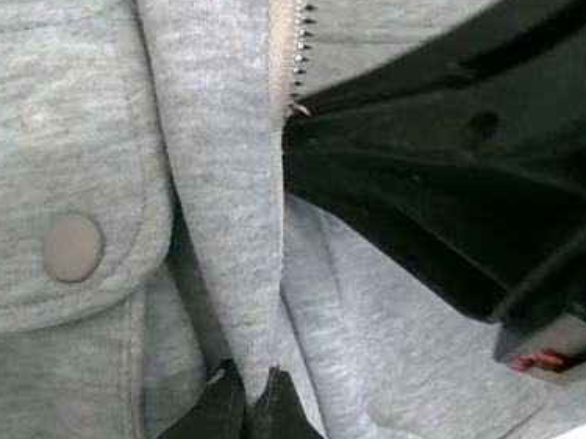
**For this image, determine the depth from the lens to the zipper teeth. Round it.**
5 in

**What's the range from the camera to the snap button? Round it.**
6 in

